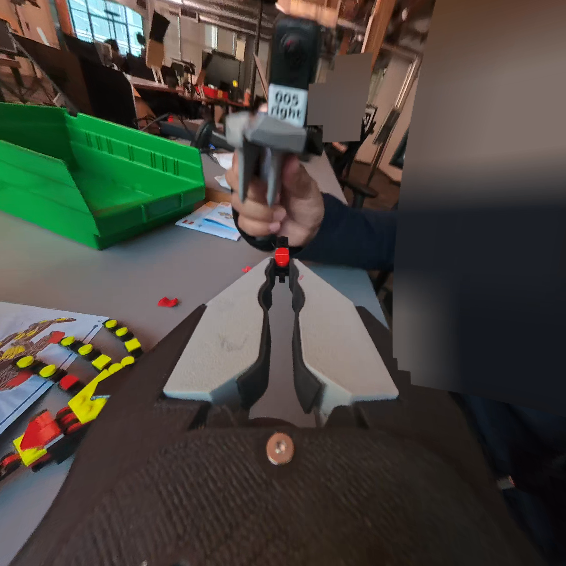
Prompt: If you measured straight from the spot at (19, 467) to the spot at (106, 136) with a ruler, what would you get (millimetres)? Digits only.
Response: 495

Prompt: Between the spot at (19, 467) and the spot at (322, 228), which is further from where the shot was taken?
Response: spot at (322, 228)

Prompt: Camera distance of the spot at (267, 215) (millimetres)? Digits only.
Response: 234

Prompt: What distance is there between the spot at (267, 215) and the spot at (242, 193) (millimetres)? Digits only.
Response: 47

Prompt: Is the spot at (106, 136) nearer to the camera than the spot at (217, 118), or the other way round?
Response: spot at (106, 136)

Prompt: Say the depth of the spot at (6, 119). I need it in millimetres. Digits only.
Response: 361

